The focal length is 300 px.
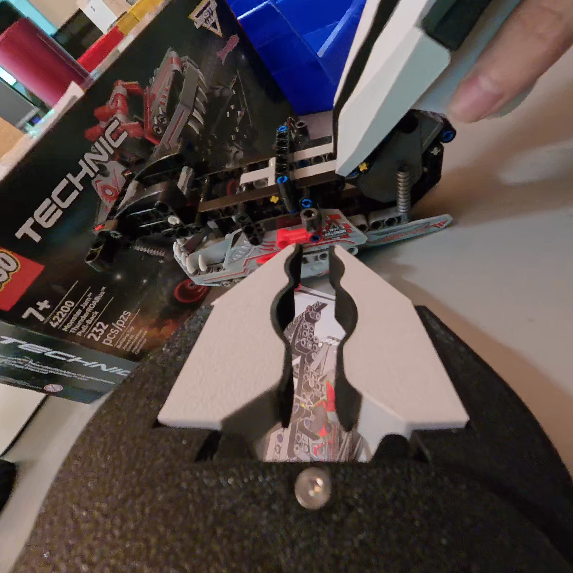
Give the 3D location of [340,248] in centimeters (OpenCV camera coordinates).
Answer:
(2.4, -1.6, 12.8)

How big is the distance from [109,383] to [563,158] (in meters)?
0.35

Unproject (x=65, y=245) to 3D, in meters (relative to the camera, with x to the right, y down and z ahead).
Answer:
(-0.129, -0.025, 0.195)

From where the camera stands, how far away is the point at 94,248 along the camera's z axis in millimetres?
165

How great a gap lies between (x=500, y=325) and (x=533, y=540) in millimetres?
108

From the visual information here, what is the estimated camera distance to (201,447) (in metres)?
0.06

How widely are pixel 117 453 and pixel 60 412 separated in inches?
12.39

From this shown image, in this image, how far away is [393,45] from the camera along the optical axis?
3.47 inches

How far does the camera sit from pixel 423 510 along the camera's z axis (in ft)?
0.15

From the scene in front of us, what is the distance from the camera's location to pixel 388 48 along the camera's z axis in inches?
3.57

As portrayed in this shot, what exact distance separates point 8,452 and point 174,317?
9.36 inches

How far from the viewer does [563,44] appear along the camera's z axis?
0.248 feet

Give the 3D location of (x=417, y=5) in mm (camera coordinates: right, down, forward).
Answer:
(37, -78, 78)

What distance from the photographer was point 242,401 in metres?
0.07

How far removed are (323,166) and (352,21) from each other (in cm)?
21.8

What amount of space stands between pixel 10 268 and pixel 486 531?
231 millimetres

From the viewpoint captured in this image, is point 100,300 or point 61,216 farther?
point 100,300

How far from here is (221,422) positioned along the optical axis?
6.6 centimetres

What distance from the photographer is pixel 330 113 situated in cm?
30.1
